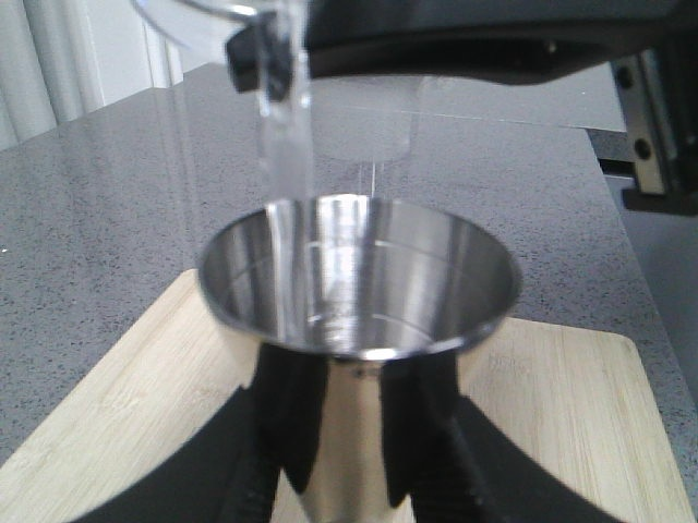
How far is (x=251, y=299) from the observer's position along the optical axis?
0.098m

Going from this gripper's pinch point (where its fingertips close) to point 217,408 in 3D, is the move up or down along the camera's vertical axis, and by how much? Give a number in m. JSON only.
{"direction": "down", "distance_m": 0.047}

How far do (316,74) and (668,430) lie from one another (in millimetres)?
274

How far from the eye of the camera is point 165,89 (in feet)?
2.696

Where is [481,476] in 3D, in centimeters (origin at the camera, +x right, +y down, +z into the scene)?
(1.7, 3.1, 7.2)

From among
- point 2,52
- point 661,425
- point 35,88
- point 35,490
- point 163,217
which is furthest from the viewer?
point 35,88

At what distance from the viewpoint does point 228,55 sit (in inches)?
3.48

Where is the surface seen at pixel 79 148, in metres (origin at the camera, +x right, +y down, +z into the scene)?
(-0.297, -0.100, 0.596)

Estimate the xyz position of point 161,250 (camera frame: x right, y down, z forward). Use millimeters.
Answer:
(-144, 8, 415)

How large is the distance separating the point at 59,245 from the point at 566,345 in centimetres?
36.7

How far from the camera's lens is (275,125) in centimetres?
8.9

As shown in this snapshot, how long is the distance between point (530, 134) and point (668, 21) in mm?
638

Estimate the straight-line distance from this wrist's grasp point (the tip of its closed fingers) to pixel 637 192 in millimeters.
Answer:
77

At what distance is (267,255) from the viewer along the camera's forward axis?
10.0 centimetres

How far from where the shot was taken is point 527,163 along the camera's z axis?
1.964 ft

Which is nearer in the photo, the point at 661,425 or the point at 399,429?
the point at 399,429

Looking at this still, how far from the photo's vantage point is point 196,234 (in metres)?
0.436

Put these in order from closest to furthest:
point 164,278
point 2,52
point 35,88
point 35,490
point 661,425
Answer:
1. point 35,490
2. point 661,425
3. point 164,278
4. point 2,52
5. point 35,88

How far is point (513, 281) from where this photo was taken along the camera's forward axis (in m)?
0.081

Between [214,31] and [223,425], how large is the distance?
66 millimetres

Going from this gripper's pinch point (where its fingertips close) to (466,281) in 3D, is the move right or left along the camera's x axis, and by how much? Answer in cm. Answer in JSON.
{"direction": "right", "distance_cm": 2.1}

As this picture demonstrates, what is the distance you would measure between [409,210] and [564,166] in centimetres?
54.8

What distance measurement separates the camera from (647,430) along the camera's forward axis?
25.5cm

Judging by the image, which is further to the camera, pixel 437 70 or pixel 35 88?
pixel 35 88

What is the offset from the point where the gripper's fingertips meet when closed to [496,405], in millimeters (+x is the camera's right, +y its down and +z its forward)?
(72, 48, 148)

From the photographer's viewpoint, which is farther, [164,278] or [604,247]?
[604,247]

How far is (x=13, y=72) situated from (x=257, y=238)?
25.14 inches
